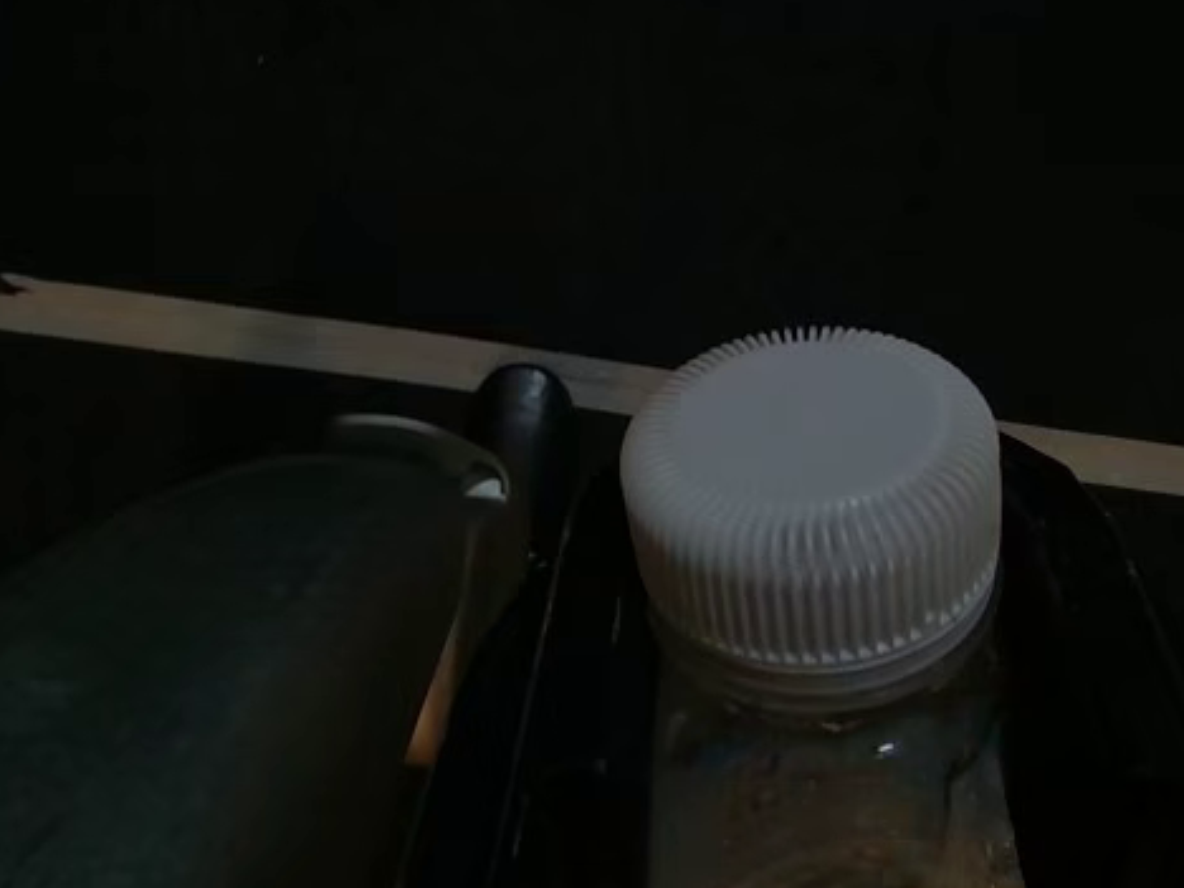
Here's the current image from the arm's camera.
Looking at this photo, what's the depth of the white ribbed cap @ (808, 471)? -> 70 mm
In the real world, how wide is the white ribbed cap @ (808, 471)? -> 25 mm
